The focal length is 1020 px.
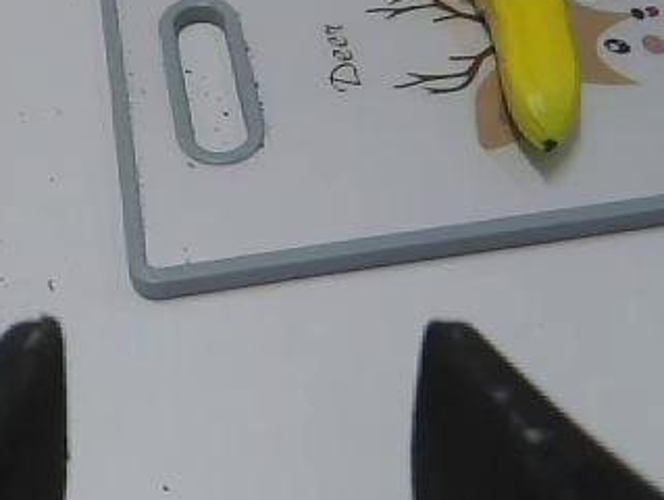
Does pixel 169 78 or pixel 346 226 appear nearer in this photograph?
pixel 346 226

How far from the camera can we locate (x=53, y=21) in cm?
50.3

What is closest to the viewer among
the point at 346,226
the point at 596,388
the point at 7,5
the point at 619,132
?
the point at 596,388

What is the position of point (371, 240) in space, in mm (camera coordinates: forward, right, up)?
(429, 16, 4)

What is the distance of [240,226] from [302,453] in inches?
3.96

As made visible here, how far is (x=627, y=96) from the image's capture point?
1.581 feet

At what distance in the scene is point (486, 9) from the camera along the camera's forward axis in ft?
1.603

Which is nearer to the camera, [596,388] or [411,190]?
[596,388]

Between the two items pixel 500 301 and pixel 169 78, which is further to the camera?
pixel 169 78

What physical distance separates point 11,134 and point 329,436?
0.667ft

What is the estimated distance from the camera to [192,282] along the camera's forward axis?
415 mm

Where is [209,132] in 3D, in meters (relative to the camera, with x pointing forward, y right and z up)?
(0.463, -0.056, 0.053)

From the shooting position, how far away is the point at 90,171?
449 millimetres

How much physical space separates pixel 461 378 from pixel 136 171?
0.358 metres

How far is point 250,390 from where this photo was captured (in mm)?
393

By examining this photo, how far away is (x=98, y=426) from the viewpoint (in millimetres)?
382

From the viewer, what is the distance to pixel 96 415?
1.259ft

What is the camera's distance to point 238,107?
0.473 meters

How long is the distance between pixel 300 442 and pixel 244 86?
178mm

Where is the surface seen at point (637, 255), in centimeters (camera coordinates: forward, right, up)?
(43.8, 12.4, -0.1)

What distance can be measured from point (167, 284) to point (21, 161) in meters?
0.098

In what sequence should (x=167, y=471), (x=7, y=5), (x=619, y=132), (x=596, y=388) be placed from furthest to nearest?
(x=7, y=5) → (x=619, y=132) → (x=596, y=388) → (x=167, y=471)

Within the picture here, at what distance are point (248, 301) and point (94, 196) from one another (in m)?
0.086
